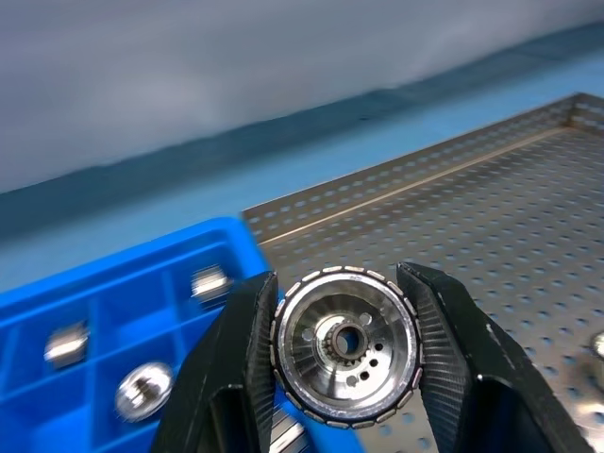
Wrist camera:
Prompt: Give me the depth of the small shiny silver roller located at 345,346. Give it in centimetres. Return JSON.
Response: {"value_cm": 9.2}

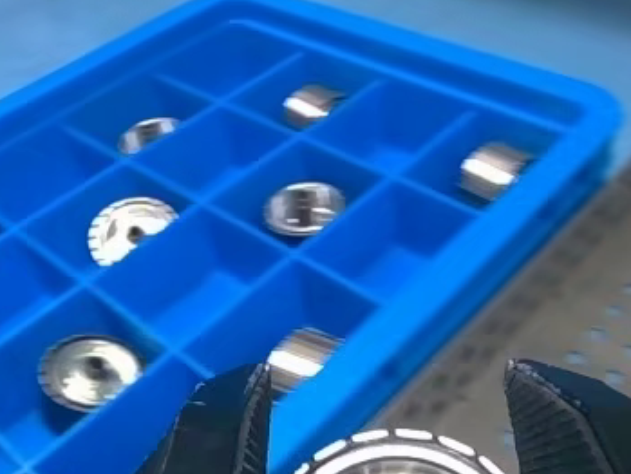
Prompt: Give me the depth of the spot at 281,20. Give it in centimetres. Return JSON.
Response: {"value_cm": 39.3}

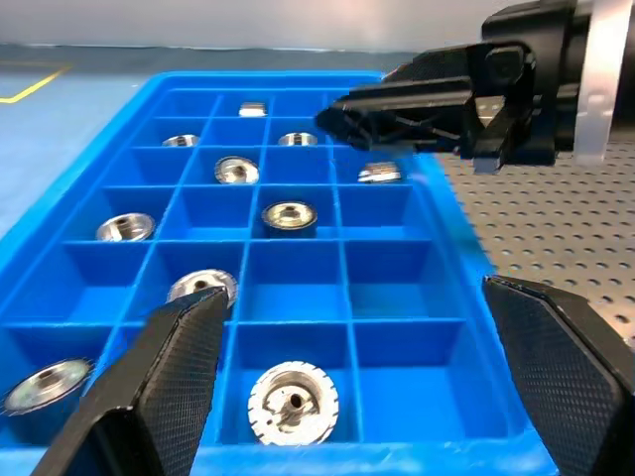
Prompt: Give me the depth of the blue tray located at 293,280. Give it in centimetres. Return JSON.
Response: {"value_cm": 24.0}

